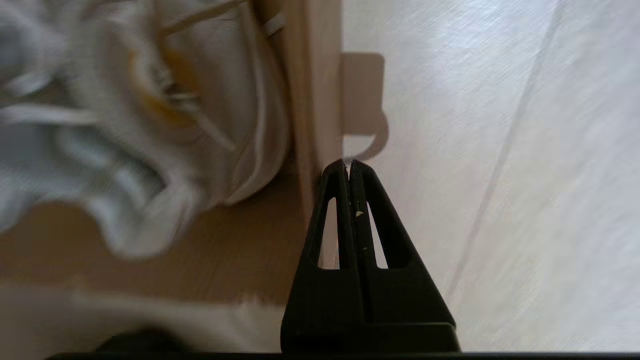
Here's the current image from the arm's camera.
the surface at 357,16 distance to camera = 20.0 cm
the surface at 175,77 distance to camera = 16.8 cm
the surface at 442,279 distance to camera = 32.1 cm
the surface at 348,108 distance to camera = 23.1 cm
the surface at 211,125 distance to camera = 17.5 cm
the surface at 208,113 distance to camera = 17.4 cm
